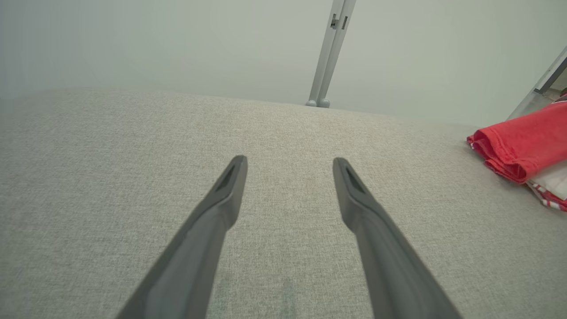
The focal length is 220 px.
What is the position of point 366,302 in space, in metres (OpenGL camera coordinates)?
(0.062, -0.113, -0.157)

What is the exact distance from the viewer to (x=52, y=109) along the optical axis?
274 millimetres

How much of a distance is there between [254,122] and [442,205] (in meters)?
0.259

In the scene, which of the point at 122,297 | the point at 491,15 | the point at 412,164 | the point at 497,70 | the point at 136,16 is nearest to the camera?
the point at 122,297

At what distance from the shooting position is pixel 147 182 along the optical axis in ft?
0.662

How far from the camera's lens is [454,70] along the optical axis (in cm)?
73.8

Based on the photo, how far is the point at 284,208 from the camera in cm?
20.4

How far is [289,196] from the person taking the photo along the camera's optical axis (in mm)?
216

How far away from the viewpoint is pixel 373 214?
71mm

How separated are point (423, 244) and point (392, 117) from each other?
312 mm

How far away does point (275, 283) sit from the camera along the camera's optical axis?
15.6 centimetres

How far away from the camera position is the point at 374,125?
0.386m

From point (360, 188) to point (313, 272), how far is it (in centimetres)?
11.5

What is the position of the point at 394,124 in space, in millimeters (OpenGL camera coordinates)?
(215, 52, -409)

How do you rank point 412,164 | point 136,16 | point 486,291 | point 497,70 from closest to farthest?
point 486,291 → point 412,164 → point 136,16 → point 497,70

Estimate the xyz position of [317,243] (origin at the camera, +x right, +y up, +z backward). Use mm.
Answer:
(30, -79, -183)

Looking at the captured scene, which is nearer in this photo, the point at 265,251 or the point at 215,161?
the point at 265,251

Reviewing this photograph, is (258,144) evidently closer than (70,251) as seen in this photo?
No

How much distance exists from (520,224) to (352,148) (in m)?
0.220

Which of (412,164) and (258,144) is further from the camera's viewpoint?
(412,164)

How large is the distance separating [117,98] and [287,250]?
329 millimetres

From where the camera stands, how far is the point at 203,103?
0.346 metres

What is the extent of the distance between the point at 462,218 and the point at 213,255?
0.282 metres
